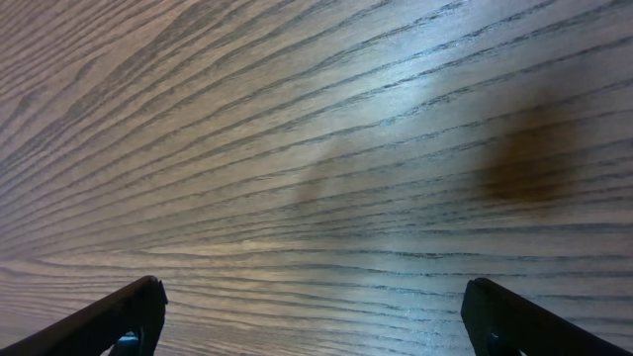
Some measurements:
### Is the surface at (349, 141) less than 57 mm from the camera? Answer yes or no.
no

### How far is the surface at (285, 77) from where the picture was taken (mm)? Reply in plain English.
Along the camera's viewing axis, the surface at (285, 77) is 141 mm out.

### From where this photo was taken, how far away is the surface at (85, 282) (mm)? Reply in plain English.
Seen from the camera, the surface at (85, 282) lies at a depth of 251 mm.

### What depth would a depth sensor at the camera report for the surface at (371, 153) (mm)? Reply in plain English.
The z-distance from the camera to the surface at (371, 153) is 134 mm.

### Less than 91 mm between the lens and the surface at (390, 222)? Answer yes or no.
no

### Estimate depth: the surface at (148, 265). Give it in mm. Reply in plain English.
From where the picture was taken, the surface at (148, 265) is about 213 mm away.

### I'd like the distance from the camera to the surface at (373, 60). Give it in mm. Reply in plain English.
The distance between the lens and the surface at (373, 60) is 124 mm.

